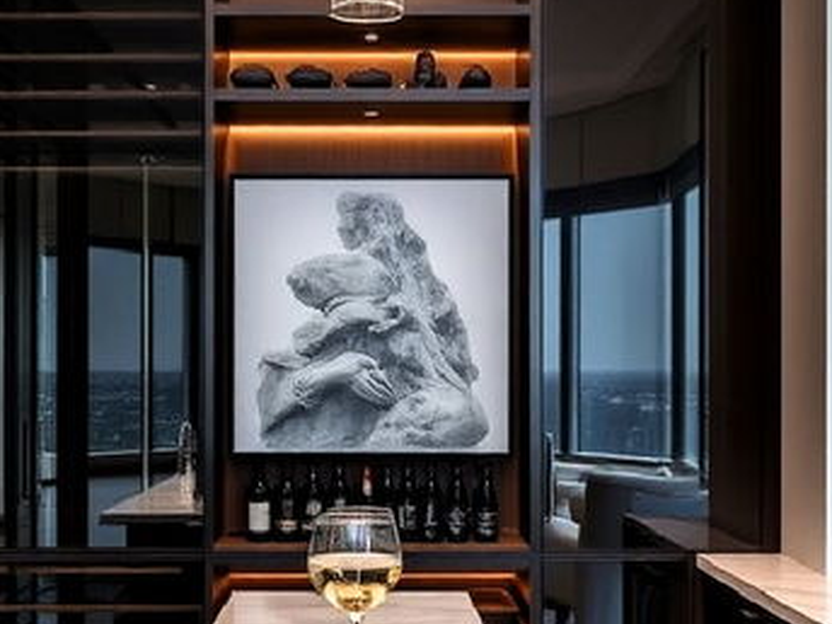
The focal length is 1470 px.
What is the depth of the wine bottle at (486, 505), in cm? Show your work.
Opposite edges: (485, 467), (487, 542)
Actual span ≈ 22.1 cm
Span in the image = sqrt((487 - 485)^2 + (542 - 467)^2) = 75 px
Depth = focal length * actual span / span in the image = 1470 * 22.1 / 75 = 433.2 cm
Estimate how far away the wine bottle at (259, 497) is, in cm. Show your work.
Opposite edges: (259, 465), (259, 538)
Actual span ≈ 21.2 cm
Span in the image = 538 - 465 = 73 px
Depth = focal length * actual span / span in the image = 1470 * 21.2 / 73 = 426.9 cm
